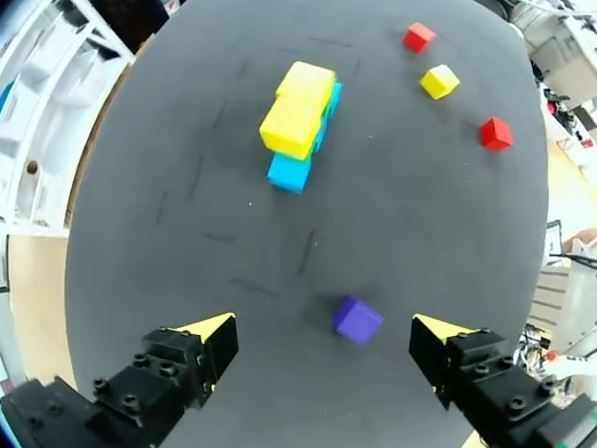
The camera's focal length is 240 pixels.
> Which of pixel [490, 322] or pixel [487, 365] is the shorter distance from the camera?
Pixel [487, 365].
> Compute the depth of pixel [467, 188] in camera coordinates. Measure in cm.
~22.1 centimeters.
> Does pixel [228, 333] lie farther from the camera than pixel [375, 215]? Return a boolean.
False
